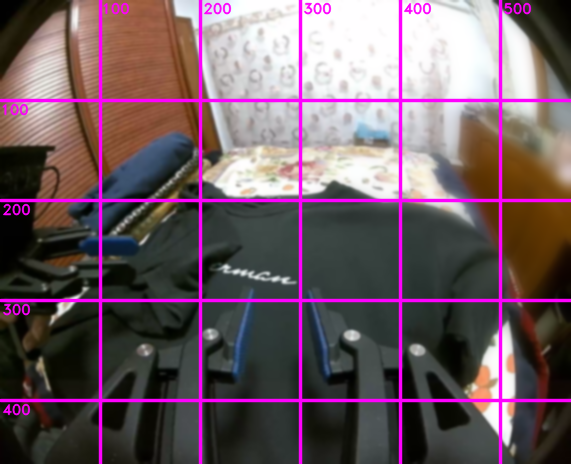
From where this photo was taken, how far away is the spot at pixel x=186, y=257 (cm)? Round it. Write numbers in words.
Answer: twenty-four centimetres
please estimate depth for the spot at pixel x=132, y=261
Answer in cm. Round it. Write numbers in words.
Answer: twenty-seven centimetres
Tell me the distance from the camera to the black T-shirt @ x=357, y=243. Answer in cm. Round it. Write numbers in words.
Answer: twenty-two centimetres
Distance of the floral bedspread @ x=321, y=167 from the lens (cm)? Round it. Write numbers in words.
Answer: one hundred eleven centimetres
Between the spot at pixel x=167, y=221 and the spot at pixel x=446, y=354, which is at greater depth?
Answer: the spot at pixel x=167, y=221
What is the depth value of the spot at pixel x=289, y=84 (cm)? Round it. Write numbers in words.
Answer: one hundred sixty-seven centimetres
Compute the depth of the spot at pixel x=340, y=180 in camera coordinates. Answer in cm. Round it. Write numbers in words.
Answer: ninety-seven centimetres
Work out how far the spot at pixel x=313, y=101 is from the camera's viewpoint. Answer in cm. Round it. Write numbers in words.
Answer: one hundred seventy-two centimetres
